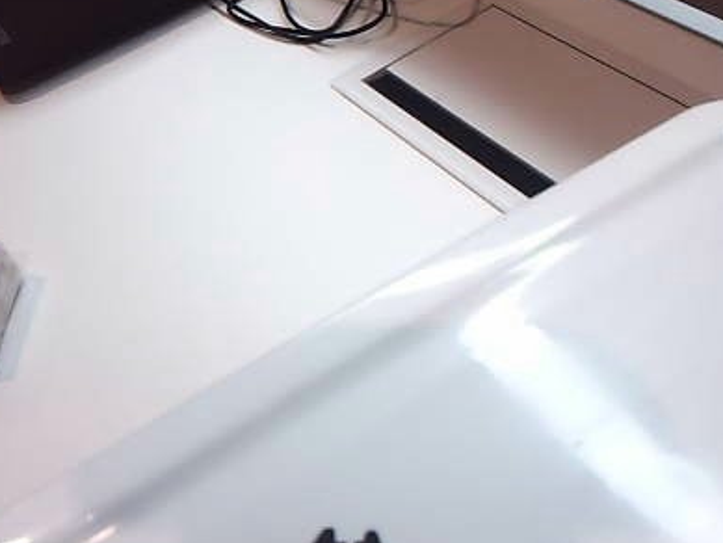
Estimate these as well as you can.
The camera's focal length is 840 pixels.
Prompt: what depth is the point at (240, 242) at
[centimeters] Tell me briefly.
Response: 38.2 cm.

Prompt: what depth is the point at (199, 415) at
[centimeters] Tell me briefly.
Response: 32.0 cm.

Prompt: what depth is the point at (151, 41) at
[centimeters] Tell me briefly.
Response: 50.6 cm.

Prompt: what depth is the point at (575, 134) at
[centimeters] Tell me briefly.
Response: 38.9 cm.

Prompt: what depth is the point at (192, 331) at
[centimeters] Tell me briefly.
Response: 35.2 cm.

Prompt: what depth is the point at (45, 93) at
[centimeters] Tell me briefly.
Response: 48.8 cm.

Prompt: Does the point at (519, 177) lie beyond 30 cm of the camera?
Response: yes

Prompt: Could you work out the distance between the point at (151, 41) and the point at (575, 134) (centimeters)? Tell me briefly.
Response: Close to 26.2 cm.

